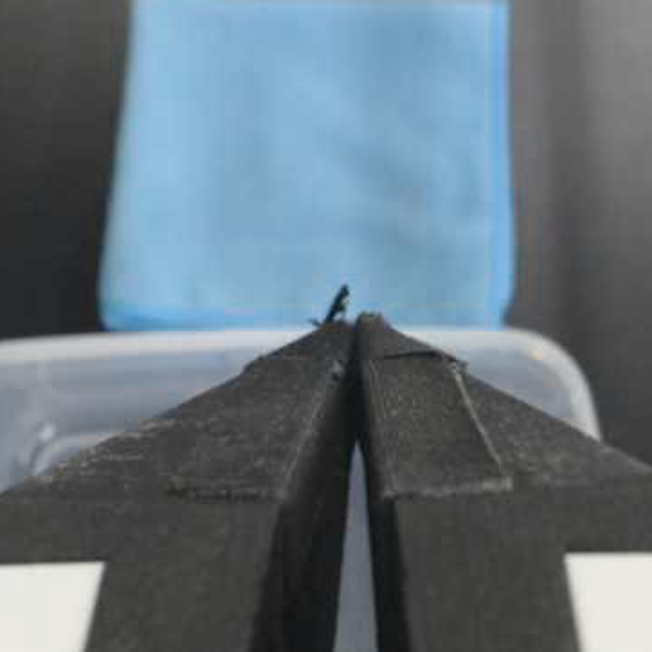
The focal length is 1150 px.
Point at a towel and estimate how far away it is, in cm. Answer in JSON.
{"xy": [308, 159], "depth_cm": 44.5}
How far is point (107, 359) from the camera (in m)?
0.372
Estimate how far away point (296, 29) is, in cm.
46.8
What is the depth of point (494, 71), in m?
0.460
